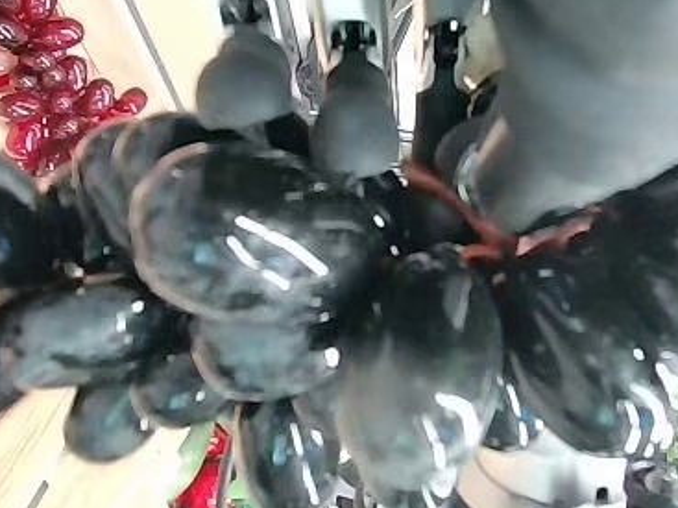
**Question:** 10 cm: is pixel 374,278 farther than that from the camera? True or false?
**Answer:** false

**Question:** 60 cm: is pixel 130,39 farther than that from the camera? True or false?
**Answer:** false

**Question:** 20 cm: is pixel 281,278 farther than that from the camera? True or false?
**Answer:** false

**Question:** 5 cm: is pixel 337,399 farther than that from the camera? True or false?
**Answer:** true

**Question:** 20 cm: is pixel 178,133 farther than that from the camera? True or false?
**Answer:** false

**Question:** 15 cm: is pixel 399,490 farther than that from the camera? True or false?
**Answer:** false

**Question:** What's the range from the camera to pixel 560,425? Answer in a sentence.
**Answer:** Seen from the camera, pixel 560,425 lies at a depth of 7.6 cm.

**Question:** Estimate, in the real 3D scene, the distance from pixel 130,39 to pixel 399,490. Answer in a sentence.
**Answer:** Taking depth into account, pixel 130,39 and pixel 399,490 are 40.8 cm apart.

